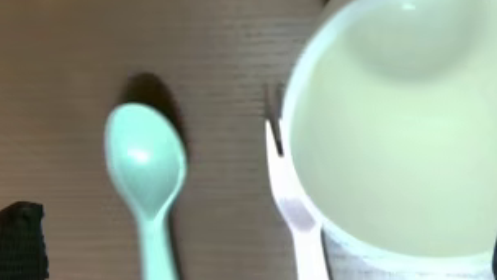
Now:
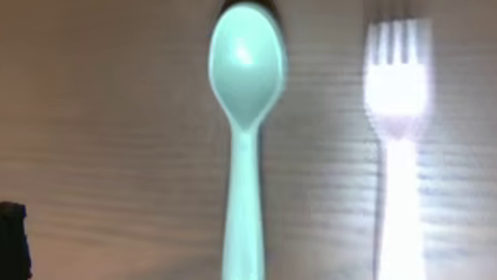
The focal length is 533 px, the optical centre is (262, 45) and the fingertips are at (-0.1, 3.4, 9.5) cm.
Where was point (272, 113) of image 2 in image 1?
[178, 200]
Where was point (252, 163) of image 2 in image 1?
[163, 248]
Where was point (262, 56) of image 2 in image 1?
[159, 148]
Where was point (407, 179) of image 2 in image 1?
[316, 262]
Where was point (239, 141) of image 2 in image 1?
[146, 228]
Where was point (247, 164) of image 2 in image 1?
[158, 249]
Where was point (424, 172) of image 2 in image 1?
[333, 252]
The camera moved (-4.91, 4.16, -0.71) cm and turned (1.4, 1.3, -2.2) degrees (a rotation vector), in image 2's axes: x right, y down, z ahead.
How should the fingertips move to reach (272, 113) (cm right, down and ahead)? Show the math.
In image 1: (178, 200)
Lens distortion: small
Without the rotation = (178, 200) rotated by (-1.4, -1.3, 2.2) degrees = (159, 211)
Disparity in x = 159 - 272 = -113 px
Pixels from centre = 159 - 262 = -103 px
Depth = (focal length * move right - pixels from centre * move ahead) / disparity = (533 * (-4.91) - (-103) * (-0.71)) / (-113) = (-2617.03 - 73.13) / (-113) = -2690.16 / (-113) = 23.8 cm
Right of the camera = (x - centre x) * depth / focal length = (272 - 262) * 23.8 / 533 = 0.4 cm
Down from the camera = (y - centre y) * depth / focal length = (113 - 45) * 23.8 / 533 = 3.0 cm
Offset = (right, down, depth) - fingertips = (0.4, 3.0, 23.8) - (-0.1, 3.4, 9.5) = (0.5, -0.4, 14.3) cm
Would closing now pinch that exact spot? no
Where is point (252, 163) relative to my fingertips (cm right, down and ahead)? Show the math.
In image 1: (163, 248)
Lens distortion: small
Without the rotation = (163, 248) rotated by (-1.4, -1.3, 2.2) degrees = (141, 260)
Disparity in x = 141 - 252 = -111 px
Pixels from centre = 141 - 262 = -121 px
Depth = (focal length * move right - pixels from centre * move ahead) / disparity = (533 * (-4.91) - (-121) * (-0.71)) / (-111) = (-2617.03 - 85.91) / (-111) = -2702.94 / (-111) = 24.4 cm
Right of the camera = (x - centre x) * depth / focal length = (252 - 262) * 24.4 / 533 = -0.5 cm
Down from the camera = (y - centre y) * depth / focal length = (163 - 45) * 24.4 / 533 = 5.4 cm
Offset = (right, down, depth) - fingertips = (-0.5, 5.4, 24.4) - (-0.1, 3.4, 9.5) = (-0.4, 2.0, 14.9) cm
Would closing now pinch that exact spot? no
